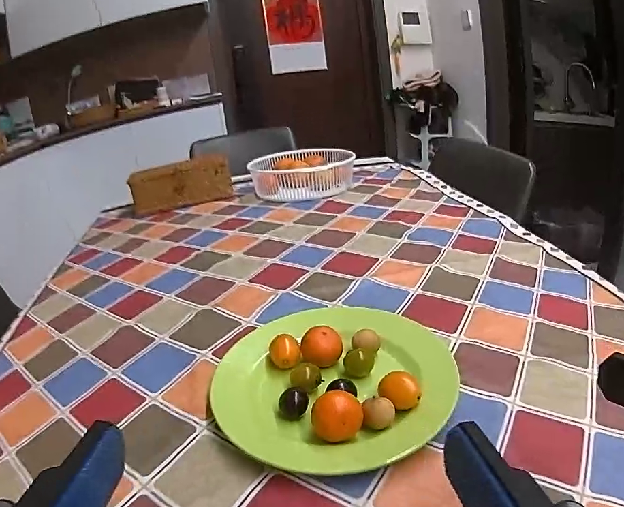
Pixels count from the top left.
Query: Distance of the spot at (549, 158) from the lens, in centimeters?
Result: Its depth is about 201.1 cm.
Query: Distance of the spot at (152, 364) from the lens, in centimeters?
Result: Its depth is about 42.1 cm.
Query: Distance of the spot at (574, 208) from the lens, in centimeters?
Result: Its depth is about 217.2 cm.
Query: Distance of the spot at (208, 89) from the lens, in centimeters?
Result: Its depth is about 205.8 cm.
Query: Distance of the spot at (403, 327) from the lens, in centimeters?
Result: Its depth is about 41.5 cm.
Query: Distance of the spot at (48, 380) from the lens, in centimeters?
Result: Its depth is about 40.5 cm.
